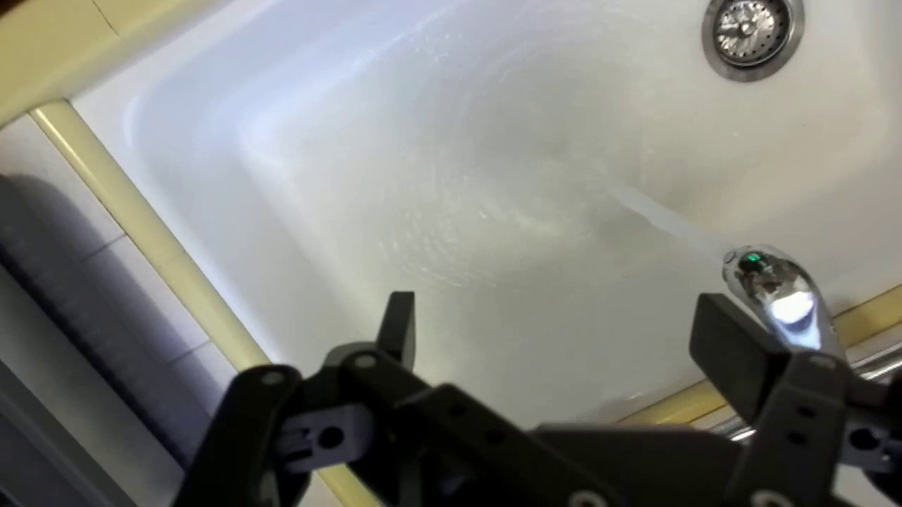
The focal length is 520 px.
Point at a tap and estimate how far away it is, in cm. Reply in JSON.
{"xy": [771, 284], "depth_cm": 23.6}
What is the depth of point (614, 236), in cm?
60.7
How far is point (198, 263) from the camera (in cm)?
43.8
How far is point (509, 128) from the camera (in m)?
0.57
